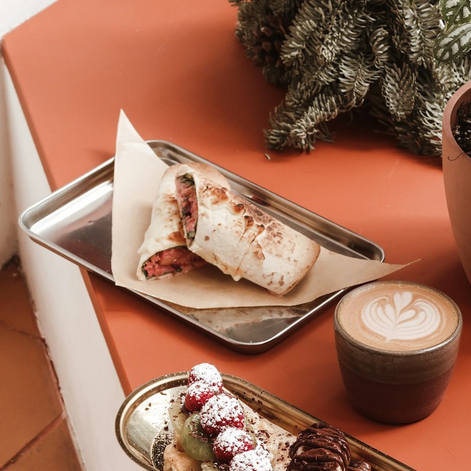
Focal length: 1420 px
Q: What does the ceramic cup measure across, in m? Number only.
A: 0.084
Q: Which sits in front relative to the camera, the ceramic cup or the stainless steel tray @ (93, 247)?
A: ceramic cup
Q: Report the depth value at the parchment paper @ (204, 280). (Unit: m) Number only.
A: 0.965
Q: the wrap sandwich @ (240, 235), width
(Unit: m) Number only.
A: 0.048
